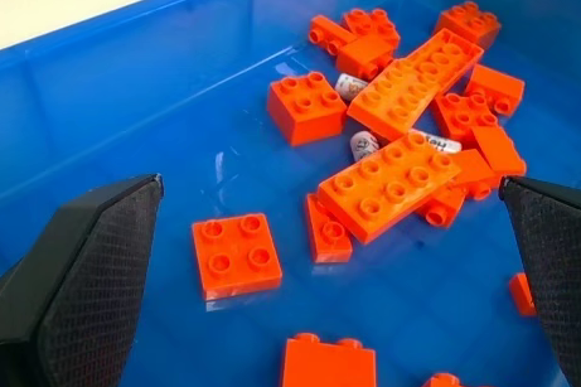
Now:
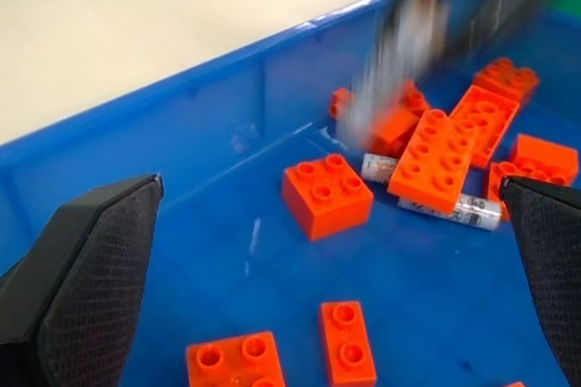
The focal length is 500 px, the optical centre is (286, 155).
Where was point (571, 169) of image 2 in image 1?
[516, 97]
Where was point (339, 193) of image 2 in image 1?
[318, 104]
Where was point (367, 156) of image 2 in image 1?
[342, 77]
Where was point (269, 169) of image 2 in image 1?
[254, 85]
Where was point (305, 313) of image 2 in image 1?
[290, 202]
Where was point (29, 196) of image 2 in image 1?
[47, 92]
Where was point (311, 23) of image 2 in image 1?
out of view
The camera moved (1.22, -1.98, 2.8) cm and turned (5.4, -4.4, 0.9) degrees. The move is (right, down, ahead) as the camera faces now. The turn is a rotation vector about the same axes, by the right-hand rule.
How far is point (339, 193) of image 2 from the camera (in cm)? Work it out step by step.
In image 1: (318, 104)
Lens distortion: small
Corrected for the turn = (318, 104) rotated by (-5.4, 4.4, -0.9) degrees = (356, 150)
Shift in y = 150 - 193 = -43 px
Pixels from centre = 150 - 155 = -5 px
Depth = (focal length * move down - pixels from centre * move ahead) / shift = (500 * (-1.98) - (-5) * 2.8) / (-43) = (-990 - (-14)) / (-43) = -976 / (-43) = 22.7 cm
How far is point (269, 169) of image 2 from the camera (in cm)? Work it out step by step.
In image 1: (254, 85)
Lens distortion: small
Corrected for the turn = (254, 85) rotated by (-5.4, 4.4, -0.9) degrees = (292, 133)
Shift in y = 133 - 169 = -36 px
Pixels from centre = 133 - 155 = -22 px
Depth = (focal length * move down - pixels from centre * move ahead) / shift = (500 * (-1.98) - (-22) * 2.8) / (-36) = (-990 - (-61.6)) / (-36) = -928.4 / (-36) = 25.8 cm
